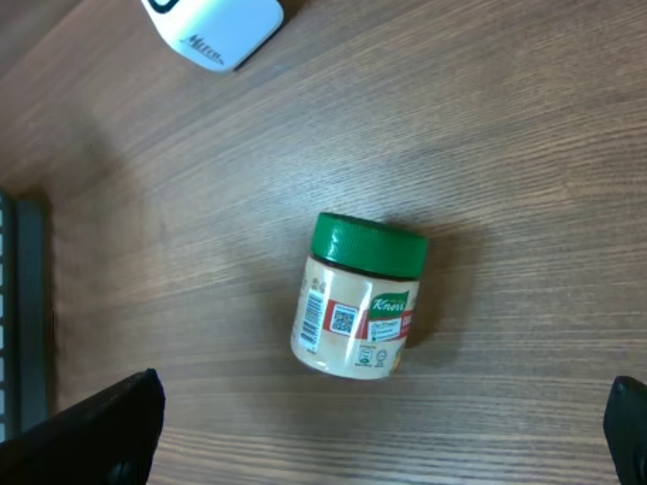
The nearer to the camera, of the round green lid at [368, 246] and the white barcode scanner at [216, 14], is the round green lid.
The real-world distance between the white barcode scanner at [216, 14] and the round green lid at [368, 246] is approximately 9in.
